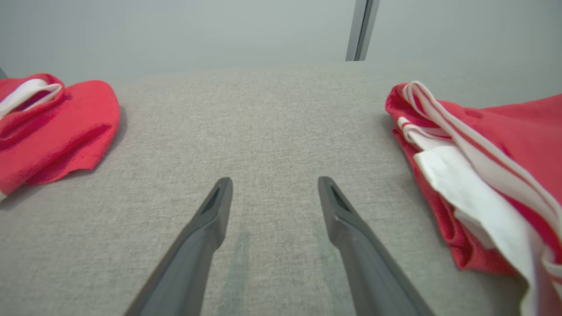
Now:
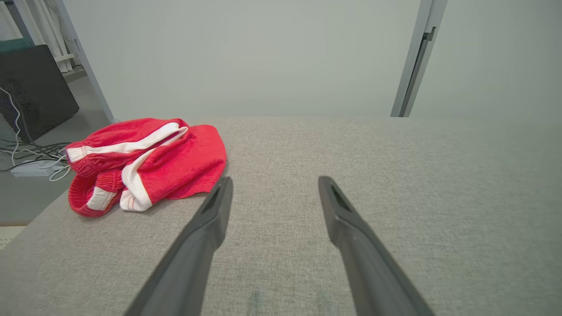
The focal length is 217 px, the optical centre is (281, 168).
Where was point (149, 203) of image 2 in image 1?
[2, 194]
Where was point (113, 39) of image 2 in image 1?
out of view
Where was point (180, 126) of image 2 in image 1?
[48, 84]
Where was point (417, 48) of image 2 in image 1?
out of view
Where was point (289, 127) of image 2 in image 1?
[217, 79]
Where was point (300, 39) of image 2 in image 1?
out of view
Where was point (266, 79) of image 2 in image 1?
[200, 28]
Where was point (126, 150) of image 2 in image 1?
out of view
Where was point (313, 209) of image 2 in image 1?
[228, 175]
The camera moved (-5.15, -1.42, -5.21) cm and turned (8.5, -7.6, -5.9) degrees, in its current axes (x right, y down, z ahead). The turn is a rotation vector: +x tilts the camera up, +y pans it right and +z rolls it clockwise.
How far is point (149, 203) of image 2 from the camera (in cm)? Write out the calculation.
In image 1: (2, 194)
Lens distortion: too large to triangulate
Estimated depth ≈ 21.6 cm
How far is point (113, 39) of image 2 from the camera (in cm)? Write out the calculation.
In image 1: out of view, so can't triangulate
Estimated depth ≈ 60.6 cm
